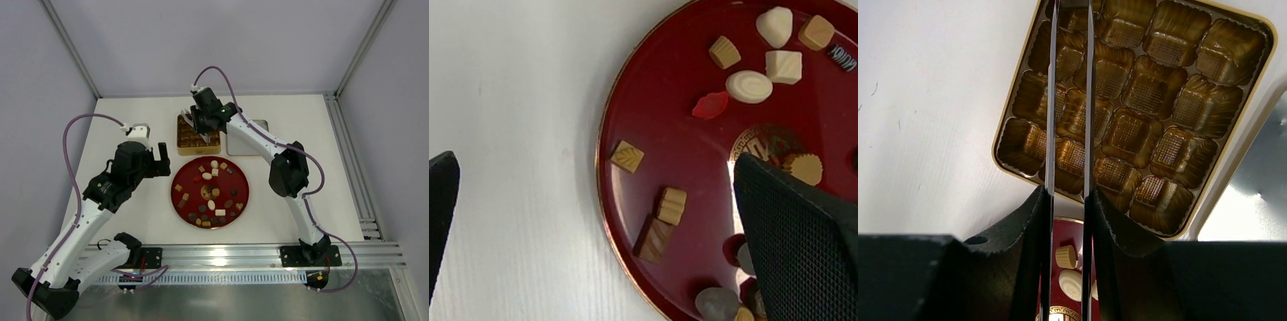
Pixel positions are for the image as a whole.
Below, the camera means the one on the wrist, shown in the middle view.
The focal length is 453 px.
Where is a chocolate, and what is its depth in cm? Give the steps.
Pixel: (748, 86)
Edge pixels: (726, 86), (772, 86)
Span in pixels = 772 - 726 = 46 px
Real span ≈ 3.9 cm
Depth = focal length · real span / span in pixels = 453 · 3.9 / 46 = 38.4 cm
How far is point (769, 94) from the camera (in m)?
0.378
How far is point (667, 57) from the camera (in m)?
0.378
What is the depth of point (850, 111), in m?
0.395
